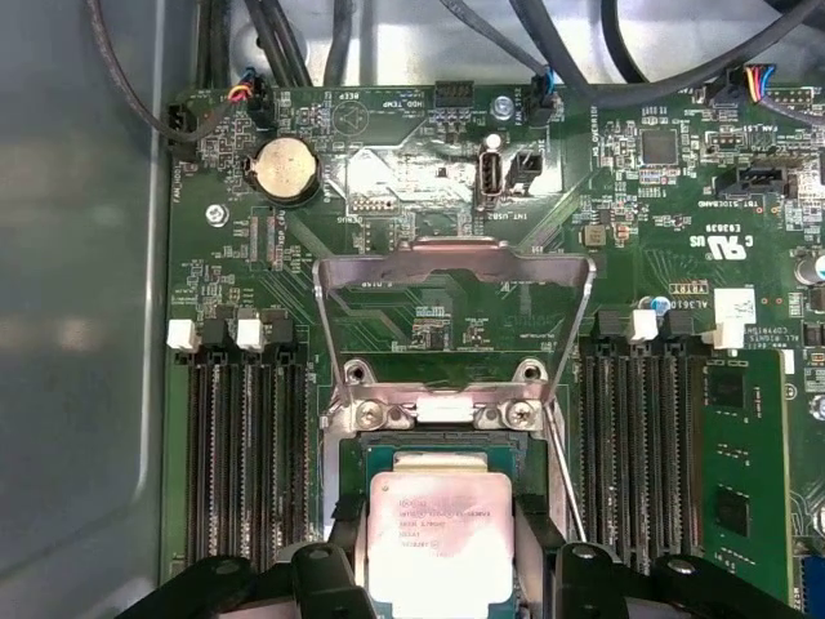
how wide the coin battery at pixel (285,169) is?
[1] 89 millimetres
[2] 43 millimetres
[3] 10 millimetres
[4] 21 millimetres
4
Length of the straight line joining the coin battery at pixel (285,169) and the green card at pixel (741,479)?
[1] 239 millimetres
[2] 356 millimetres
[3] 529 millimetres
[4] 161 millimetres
4
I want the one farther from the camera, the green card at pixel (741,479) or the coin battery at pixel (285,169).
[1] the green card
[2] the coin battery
2
